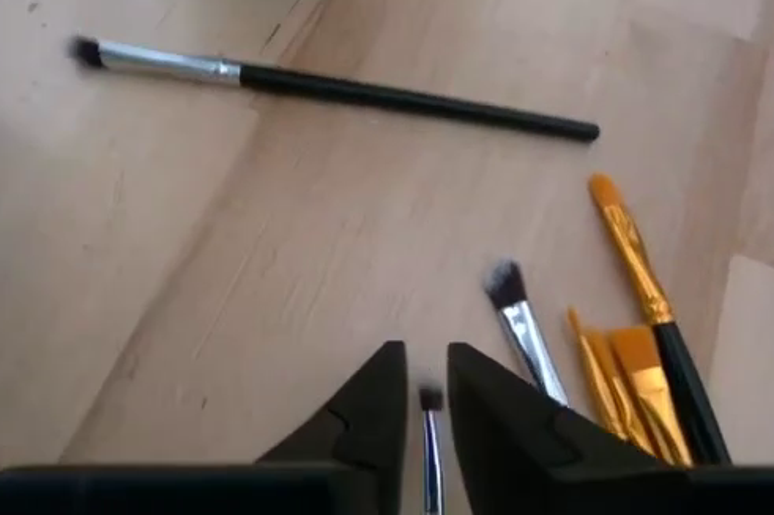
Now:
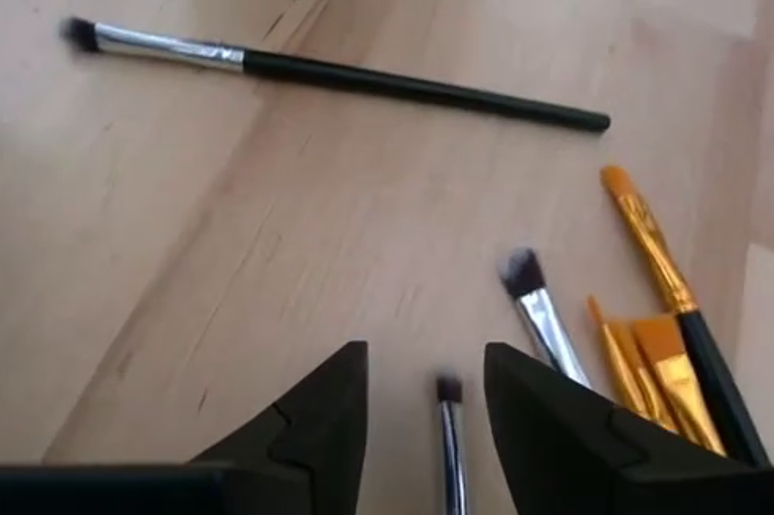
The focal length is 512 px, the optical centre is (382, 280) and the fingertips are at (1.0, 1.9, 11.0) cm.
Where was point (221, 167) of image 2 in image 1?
[221, 180]
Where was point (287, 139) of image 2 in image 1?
[283, 152]
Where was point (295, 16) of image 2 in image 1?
[292, 26]
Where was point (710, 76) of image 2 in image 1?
[705, 80]
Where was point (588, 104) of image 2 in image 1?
[579, 113]
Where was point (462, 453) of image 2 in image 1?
[440, 457]
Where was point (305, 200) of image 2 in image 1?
[299, 213]
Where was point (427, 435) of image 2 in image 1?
[412, 440]
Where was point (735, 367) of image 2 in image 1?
[708, 377]
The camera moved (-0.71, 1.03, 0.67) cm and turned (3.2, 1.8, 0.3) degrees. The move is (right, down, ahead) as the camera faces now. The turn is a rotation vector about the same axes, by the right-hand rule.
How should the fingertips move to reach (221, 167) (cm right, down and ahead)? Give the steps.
Match in image 1: (221, 180)
Lens distortion: small
With the camera's turn undone = (221, 180) rotated by (-3.2, -1.8, -0.3) degrees = (204, 209)
Parallax in y = 209 - 167 = 42 px
Pixels from centre = 209 - 280 = -71 px
Depth = (focal length × move down - pixels from centre × move ahead) / parallax = (512 × 1.03 - (-71) × 0.67) / 42 = (527.36 - (-47.57)) / 42 = 574.93 / 42 = 13.7 cm
Right of the camera = (x - centre x) × depth / focal length = (221 - 382) × 13.7 / 512 = -4.3 cm
Down from the camera = (y - centre y) × depth / focal length = (167 - 280) × 13.7 / 512 = -3.0 cm
From the fingertips = (right, down, depth) - fingertips = (-4.3, -3.0, 13.7) - (1.0, 1.9, 11.0) = (-5.3, -4.9, 2.7) cm
Between the fingers? no
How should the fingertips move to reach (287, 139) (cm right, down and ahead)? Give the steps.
Match in image 1: (283, 152)
Lens distortion: small
With the camera's turn undone = (283, 152) rotated by (-3.2, -1.8, -0.3) degrees = (267, 182)
Parallax in y = 182 - 139 = 43 px
Pixels from centre = 182 - 280 = -98 px
Depth = (focal length × move down - pixels from centre × move ahead) / parallax = (512 × 1.03 - (-98) × 0.67) / 43 = (527.36 - (-65.66)) / 43 = 593.02 / 43 = 13.8 cm
Right of the camera = (x - centre x) × depth / focal length = (287 - 382) × 13.8 / 512 = -2.6 cm
Down from the camera = (y - centre y) × depth / focal length = (139 - 280) × 13.8 / 512 = -3.8 cm
From the fingertips = (right, down, depth) - fingertips = (-2.6, -3.8, 13.8) - (1.0, 1.9, 11.0) = (-3.6, -5.7, 2.8) cm
Between the fingers? no
